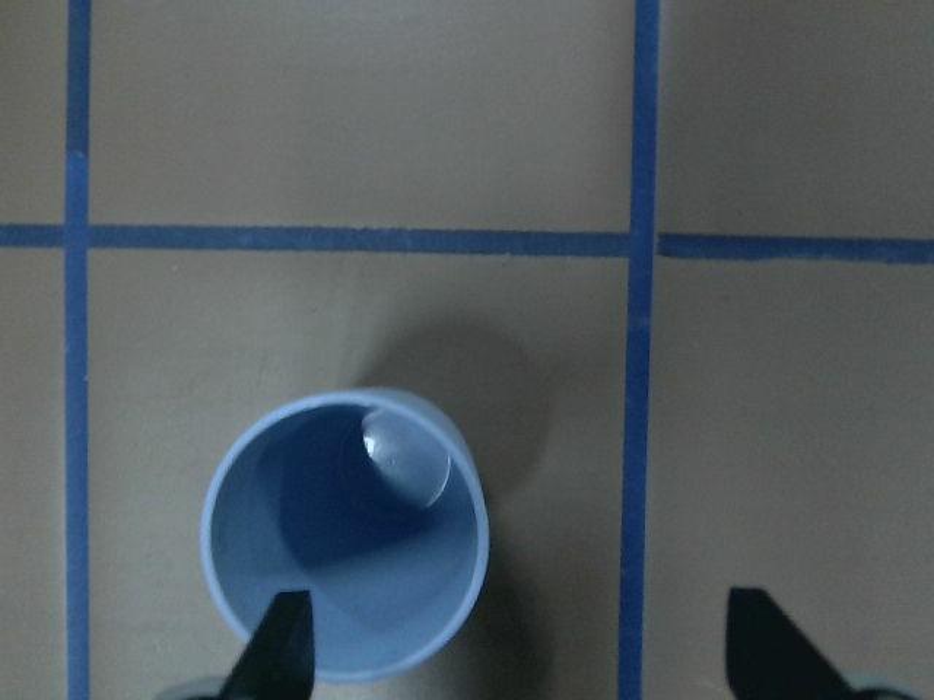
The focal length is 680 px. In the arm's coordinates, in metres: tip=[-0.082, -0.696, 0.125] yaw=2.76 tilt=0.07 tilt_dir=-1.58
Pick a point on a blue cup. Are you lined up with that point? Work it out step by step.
Blue cup: at (345, 499)
Spot straight below the gripper: (508, 478)
Error right in the picture ≈ -0.066 m
Error up in the picture ≈ -0.006 m
Picture right, in the arm's axes = (cos(yaw), sin(yaw)) = (cos(2.76), sin(2.76)) = (-0.928, 0.372)
Picture up, in the arm's axes = (-sin(yaw), cos(yaw)) = (-0.372, -0.928)
Move = error right × picture right + error up × picture up = -0.066 × (-0.928, 0.372) + (-0.006) × (-0.372, -0.928) = (0.063, -0.019) m
Goal = tip + move = (-0.082, -0.696) + (0.063, -0.019) = (-0.019, -0.715) m
Length of the move = √(0.063² + (-0.019)²) = 0.066 m
Lined up (within 0.02 m)? 0.066 ≥ 0.02, so no
